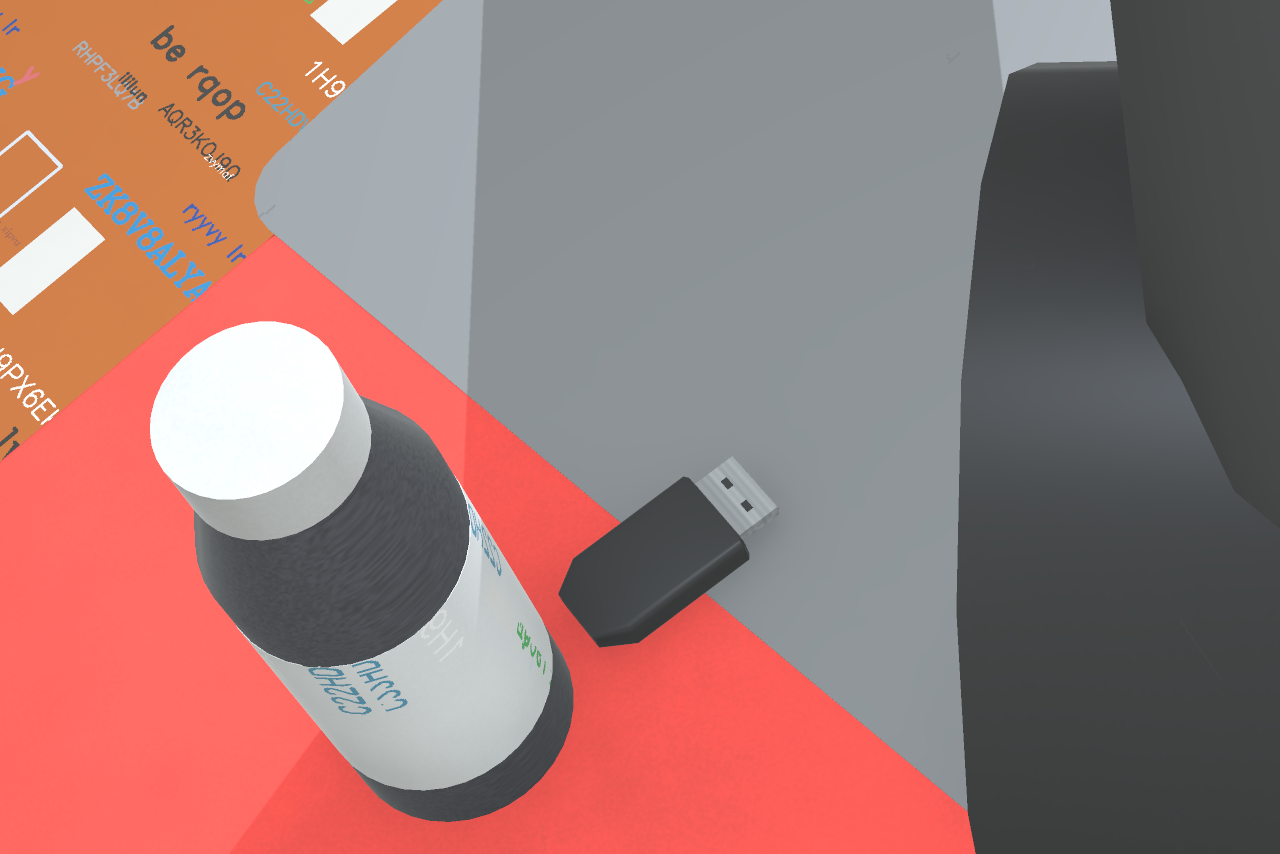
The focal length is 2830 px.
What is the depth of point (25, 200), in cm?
167.2
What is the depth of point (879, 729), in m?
0.488
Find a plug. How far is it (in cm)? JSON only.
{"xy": [666, 555], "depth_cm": 50.6}
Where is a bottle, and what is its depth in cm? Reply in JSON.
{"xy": [361, 574], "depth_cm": 42.8}
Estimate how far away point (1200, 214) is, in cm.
25.7
